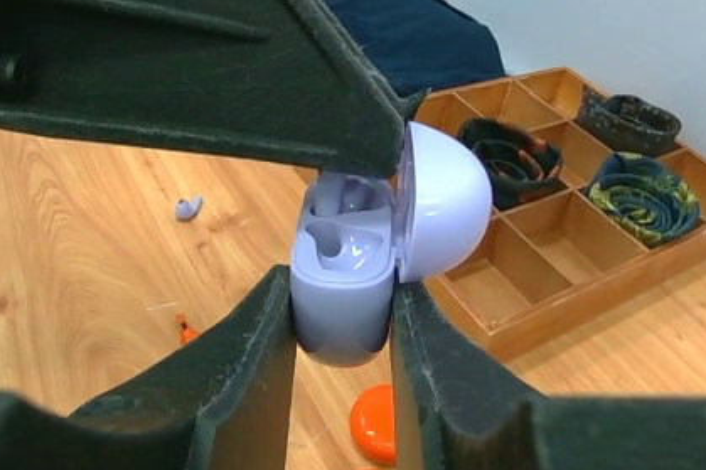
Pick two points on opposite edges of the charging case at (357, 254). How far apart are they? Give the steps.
True span ≈ 4.7 cm
Edges: (295, 320), (460, 145)
Span in pixels = sqrt((460 - 295)^2 + (320 - 145)^2) = 241 px
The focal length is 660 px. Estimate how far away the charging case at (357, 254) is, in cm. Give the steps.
Depth = focal length * true span / span in pixels = 660 * 4.7 / 241 = 12.9 cm
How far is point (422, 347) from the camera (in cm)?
9.7
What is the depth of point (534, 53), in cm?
81.1
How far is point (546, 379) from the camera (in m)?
0.45
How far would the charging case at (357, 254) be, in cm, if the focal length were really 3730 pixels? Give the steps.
Depth = focal length * true span / span in pixels = 3730 * 4.7 / 241 = 72.7 cm
